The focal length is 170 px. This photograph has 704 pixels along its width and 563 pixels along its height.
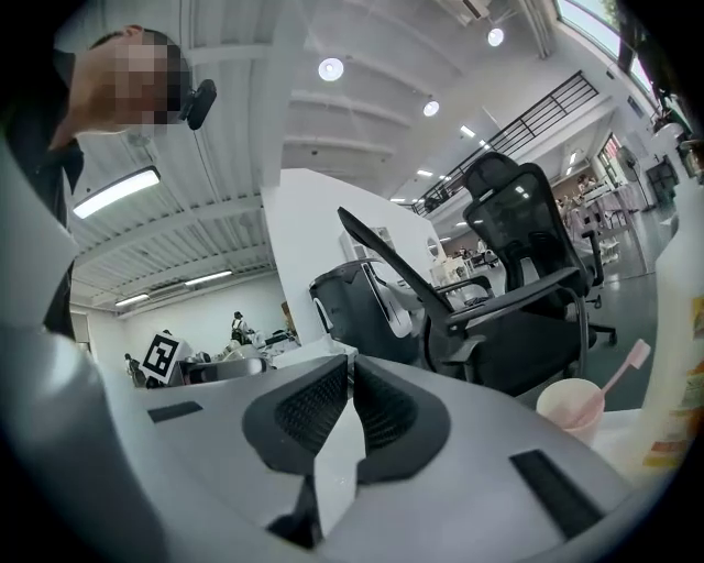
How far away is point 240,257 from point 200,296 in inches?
75.91

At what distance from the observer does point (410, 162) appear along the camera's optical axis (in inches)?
228.60

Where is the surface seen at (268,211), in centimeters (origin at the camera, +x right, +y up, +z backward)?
(-95.2, 76.9, -172.3)

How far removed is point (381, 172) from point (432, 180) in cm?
266.0

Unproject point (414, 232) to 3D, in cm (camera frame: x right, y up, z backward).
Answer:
(145.9, 109.1, -372.8)

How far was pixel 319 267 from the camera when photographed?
7.170 feet

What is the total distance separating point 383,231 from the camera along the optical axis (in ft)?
10.404

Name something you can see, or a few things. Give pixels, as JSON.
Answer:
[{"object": "pump bottle", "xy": [682, 341]}]

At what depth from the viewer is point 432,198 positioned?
18.927ft

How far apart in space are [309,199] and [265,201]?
1156 mm

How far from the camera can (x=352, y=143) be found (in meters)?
5.004

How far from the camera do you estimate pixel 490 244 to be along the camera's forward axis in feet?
2.507

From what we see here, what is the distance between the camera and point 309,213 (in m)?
2.612

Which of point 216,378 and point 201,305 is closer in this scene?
point 216,378

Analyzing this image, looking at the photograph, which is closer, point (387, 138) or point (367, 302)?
point (367, 302)

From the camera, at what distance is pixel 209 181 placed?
1477 millimetres

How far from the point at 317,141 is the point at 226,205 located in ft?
13.797
